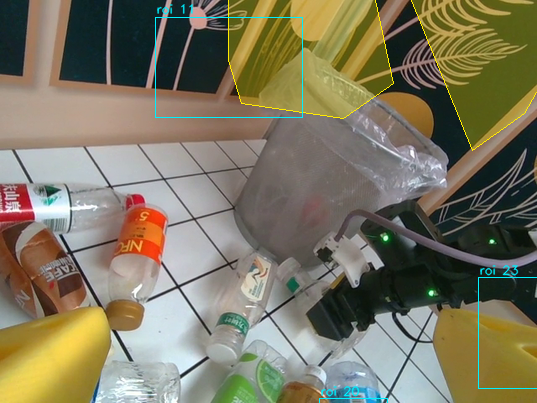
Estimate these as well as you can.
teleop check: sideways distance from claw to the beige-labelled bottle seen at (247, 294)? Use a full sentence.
The side offset from the fingertips to the beige-labelled bottle seen at (247, 294) works out to 2.9 cm to the left.
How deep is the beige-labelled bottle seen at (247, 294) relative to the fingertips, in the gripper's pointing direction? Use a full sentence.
The axial distance from the jaws to the beige-labelled bottle seen at (247, 294) is 26.3 cm.
